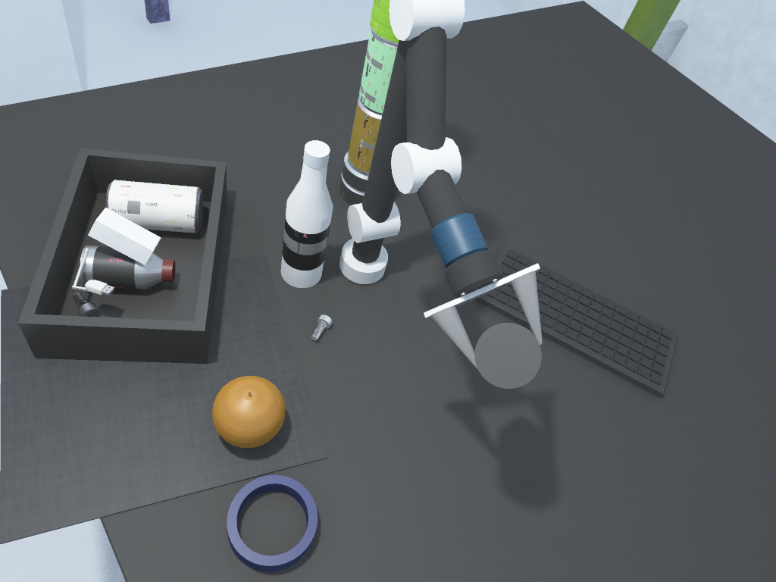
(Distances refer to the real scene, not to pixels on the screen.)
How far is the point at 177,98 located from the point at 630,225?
84.9 centimetres

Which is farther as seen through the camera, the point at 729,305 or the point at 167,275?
the point at 729,305

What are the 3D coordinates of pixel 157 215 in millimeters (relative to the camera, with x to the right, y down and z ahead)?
(-320, -104, 842)

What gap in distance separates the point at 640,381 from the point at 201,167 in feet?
2.325

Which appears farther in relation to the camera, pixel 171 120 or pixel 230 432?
pixel 171 120

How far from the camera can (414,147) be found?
0.628 metres

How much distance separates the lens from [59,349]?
723 mm

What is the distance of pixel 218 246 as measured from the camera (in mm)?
849

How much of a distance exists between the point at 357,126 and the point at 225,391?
1.443 feet

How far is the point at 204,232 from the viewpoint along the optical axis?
901mm

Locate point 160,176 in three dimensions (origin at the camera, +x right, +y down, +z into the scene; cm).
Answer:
(-33.5, -16.8, 89.4)

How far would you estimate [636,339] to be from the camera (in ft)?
3.019

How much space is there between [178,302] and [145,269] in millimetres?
63

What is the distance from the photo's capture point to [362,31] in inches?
108.07

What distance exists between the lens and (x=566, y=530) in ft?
2.404

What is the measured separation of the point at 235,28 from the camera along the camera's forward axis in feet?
8.406

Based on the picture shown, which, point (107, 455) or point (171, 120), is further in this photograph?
point (171, 120)
